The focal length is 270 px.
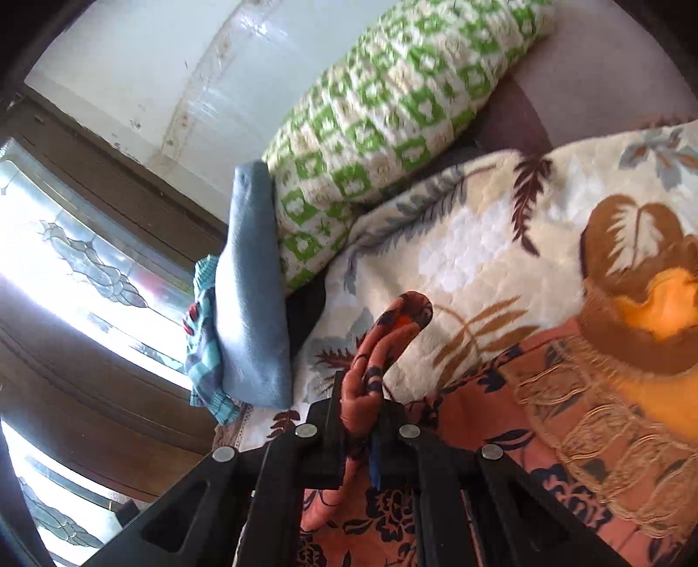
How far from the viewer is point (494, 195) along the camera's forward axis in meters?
0.23

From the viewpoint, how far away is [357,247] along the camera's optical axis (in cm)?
35.4

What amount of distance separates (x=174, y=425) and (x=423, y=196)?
2.830 ft

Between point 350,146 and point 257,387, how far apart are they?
12.55 inches

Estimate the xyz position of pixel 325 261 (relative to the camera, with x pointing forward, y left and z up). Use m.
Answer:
(0.363, 0.039, 0.062)

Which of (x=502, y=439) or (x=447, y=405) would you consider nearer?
(x=502, y=439)

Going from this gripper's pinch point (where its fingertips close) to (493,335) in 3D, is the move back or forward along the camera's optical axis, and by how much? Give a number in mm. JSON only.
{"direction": "forward", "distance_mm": 66}

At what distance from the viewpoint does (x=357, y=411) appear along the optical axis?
0.288ft

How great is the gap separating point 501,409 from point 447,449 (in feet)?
0.34

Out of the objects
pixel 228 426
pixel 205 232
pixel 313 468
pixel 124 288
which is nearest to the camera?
pixel 313 468

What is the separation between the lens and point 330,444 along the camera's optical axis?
0.08 m

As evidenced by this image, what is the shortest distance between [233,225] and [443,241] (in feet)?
0.84

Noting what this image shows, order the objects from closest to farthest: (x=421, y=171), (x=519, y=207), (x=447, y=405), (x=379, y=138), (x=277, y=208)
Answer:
1. (x=447, y=405)
2. (x=519, y=207)
3. (x=379, y=138)
4. (x=421, y=171)
5. (x=277, y=208)

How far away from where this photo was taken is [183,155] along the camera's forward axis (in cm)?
72.0

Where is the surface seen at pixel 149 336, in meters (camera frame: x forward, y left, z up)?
(0.652, 0.634, -0.094)

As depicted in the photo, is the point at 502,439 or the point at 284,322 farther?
the point at 284,322

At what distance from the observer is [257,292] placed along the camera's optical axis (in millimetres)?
319

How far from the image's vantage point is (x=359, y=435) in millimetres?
88

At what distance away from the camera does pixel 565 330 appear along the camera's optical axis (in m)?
0.14

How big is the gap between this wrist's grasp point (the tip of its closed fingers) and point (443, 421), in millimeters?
82

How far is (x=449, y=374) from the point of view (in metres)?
0.20

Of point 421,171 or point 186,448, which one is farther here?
point 186,448

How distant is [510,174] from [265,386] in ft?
1.25

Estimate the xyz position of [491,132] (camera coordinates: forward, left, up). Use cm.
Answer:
(28.3, -19.5, 24.7)

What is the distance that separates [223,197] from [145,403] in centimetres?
79.1

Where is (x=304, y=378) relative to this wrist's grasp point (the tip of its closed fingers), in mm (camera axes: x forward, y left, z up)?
(199, 63, -54)

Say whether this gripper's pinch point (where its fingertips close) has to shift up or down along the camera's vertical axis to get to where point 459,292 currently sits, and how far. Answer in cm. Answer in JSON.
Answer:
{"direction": "up", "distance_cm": 5.0}
